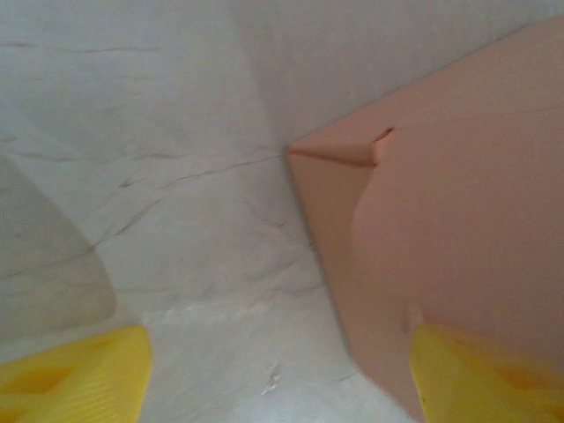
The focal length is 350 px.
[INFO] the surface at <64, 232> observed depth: 8.3 cm
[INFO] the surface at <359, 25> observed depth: 11.4 cm
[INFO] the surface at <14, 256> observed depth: 7.9 cm
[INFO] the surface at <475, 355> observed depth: 7.1 cm
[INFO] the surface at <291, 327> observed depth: 12.7 cm
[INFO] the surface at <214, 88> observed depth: 9.4 cm
